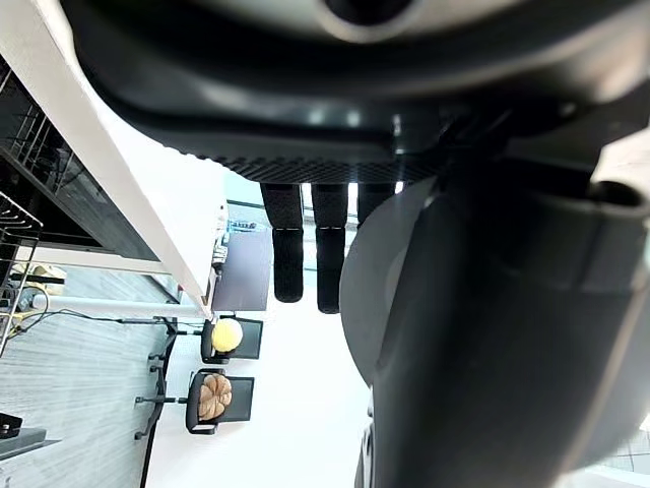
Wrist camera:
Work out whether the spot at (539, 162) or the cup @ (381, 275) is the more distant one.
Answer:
The cup @ (381, 275) is further.
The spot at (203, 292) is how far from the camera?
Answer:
Depth: 71.7 cm.
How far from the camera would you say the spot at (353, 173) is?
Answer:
That's 6.8 cm.
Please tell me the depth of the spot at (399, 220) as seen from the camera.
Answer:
That's 7.2 cm.
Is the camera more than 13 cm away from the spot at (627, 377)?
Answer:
No
